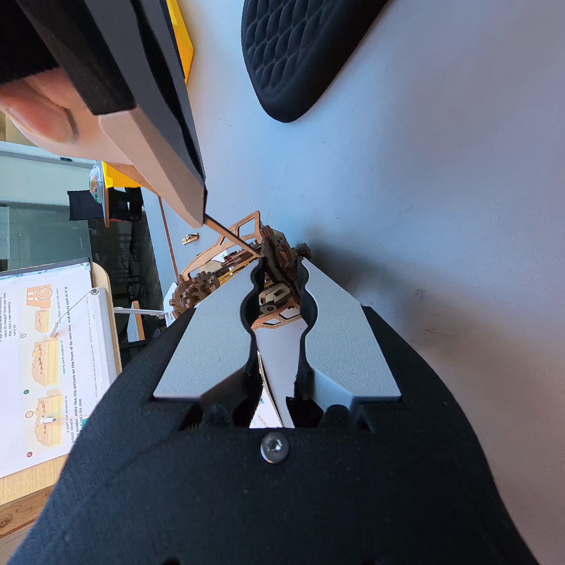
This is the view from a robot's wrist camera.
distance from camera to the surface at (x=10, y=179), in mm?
3645 mm
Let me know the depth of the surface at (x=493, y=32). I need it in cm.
10 cm
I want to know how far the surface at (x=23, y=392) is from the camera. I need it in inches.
14 in
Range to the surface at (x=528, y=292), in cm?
10 cm
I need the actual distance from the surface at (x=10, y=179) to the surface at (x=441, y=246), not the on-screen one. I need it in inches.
226 in
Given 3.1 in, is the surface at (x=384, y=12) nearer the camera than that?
No
